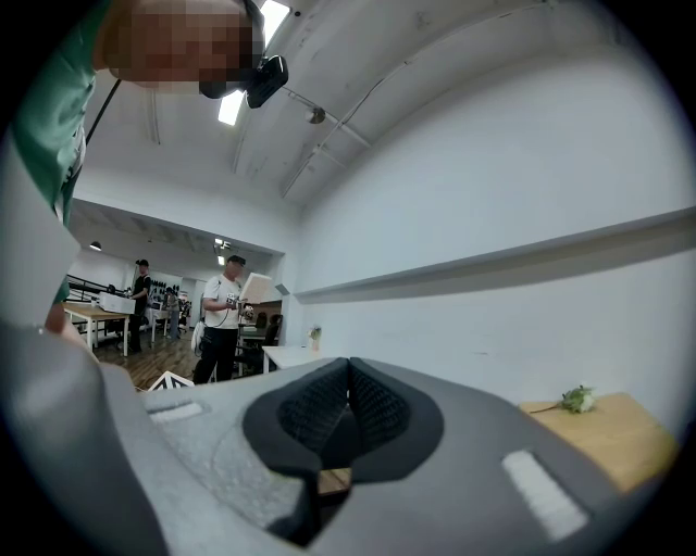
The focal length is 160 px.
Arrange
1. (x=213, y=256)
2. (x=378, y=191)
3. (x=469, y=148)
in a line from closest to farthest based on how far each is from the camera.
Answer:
(x=469, y=148) → (x=378, y=191) → (x=213, y=256)

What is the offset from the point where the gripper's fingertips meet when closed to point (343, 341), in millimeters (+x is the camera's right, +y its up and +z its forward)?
(-62, -607, 1507)

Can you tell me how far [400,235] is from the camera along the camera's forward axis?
1.135 meters

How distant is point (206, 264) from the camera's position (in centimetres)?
481.9

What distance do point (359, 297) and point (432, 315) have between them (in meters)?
0.731

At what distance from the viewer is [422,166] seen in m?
1.067

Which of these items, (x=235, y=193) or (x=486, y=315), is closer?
(x=486, y=315)

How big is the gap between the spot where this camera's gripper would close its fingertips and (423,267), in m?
0.987

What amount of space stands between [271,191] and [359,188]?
6.164ft

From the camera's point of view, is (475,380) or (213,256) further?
(213,256)

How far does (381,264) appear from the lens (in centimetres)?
122.6

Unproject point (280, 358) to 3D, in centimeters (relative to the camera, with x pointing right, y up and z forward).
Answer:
(-66.4, -78.0, 140.2)

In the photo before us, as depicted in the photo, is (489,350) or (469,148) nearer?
(489,350)

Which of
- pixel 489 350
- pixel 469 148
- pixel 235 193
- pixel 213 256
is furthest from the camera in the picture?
pixel 213 256

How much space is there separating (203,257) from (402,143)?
22.190 ft

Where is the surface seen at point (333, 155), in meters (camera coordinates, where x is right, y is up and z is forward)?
(-0.216, 1.585, 1.853)

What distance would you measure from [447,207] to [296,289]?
2155 millimetres

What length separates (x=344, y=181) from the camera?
76.92 inches

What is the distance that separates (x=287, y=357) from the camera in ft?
4.833

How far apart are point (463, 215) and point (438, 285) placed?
46.0cm

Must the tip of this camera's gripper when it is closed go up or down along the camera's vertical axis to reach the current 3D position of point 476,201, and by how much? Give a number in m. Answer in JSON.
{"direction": "up", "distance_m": 0.482}

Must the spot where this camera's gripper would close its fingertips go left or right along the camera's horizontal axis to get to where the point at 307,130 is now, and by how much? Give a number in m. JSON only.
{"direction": "left", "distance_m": 0.545}

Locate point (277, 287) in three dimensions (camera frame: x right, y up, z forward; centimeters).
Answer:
(-121.8, -17.2, 264.8)

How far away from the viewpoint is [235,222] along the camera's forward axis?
217.7cm

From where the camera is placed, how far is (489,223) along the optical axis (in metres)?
0.683

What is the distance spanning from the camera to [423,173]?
3.457ft

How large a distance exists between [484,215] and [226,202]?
3125 millimetres
